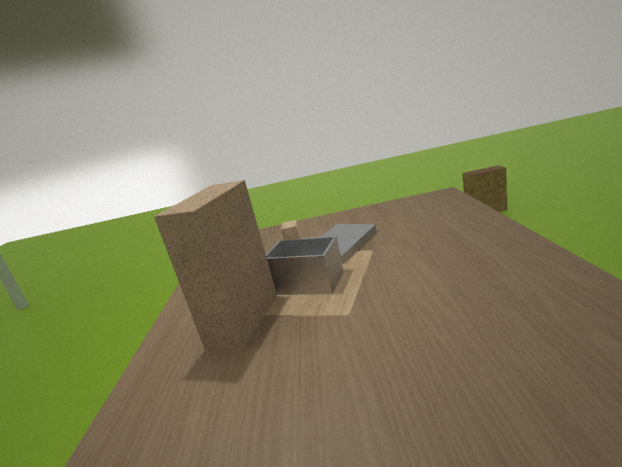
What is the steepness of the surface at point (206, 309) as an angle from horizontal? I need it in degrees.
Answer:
90 degrees
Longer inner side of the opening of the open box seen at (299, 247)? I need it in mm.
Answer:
128 mm
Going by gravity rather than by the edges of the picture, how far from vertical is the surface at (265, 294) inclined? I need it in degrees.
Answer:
0 degrees
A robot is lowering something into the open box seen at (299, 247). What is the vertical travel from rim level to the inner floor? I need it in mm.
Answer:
82 mm
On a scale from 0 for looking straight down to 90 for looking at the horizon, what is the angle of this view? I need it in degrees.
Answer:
70 degrees
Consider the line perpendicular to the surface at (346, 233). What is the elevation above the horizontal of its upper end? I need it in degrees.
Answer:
90 degrees
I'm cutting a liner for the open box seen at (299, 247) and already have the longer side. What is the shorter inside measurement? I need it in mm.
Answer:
84 mm
